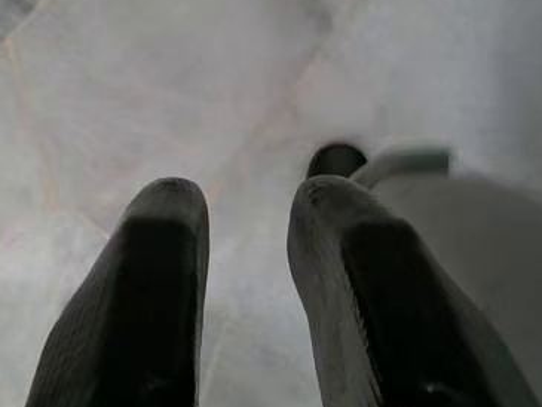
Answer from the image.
The z-distance from the camera to point (296, 42) is 658 mm.
The z-distance from the camera to point (113, 122) is 684 mm.
The z-distance from the camera to point (285, 141) is 673 mm.
The z-distance from the camera to point (98, 51) is 673 mm.
The z-distance from the camera to point (493, 76) is 654 mm.
